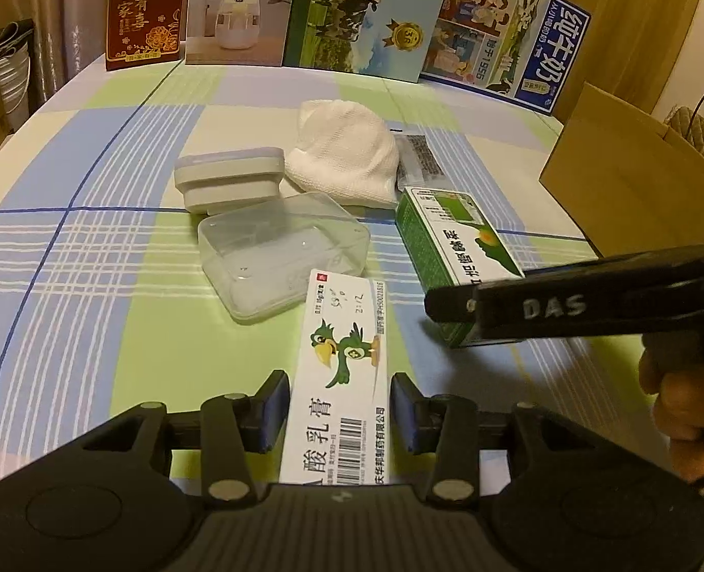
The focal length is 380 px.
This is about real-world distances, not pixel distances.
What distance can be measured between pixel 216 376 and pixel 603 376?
0.238m

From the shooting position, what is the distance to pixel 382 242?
0.253 metres

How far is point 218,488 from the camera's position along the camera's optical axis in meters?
0.059

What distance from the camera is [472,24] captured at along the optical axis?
46.8 cm

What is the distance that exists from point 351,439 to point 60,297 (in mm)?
173

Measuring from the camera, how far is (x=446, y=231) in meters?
0.229

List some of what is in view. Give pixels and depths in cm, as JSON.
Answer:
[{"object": "white ointment box", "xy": [344, 368], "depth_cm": 14.6}, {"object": "checked worktop", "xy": [69, 280], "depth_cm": 17.7}]

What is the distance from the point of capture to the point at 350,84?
0.447 m

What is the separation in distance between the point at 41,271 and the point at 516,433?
9.79 inches

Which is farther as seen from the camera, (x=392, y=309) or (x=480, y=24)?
(x=480, y=24)

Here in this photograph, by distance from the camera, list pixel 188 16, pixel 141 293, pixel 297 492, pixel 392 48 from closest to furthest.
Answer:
1. pixel 297 492
2. pixel 141 293
3. pixel 188 16
4. pixel 392 48

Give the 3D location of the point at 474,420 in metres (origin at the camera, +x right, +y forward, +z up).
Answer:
(0.031, 0.088, -0.033)

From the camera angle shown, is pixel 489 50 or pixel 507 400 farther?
pixel 489 50

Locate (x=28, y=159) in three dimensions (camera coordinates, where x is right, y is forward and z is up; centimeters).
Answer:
(-28.6, 23.6, 11.4)

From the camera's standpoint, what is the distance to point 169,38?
1.272 feet

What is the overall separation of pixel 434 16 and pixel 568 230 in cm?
34.8

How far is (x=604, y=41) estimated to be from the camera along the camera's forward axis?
1.859 feet

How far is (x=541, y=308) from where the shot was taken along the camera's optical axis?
114mm
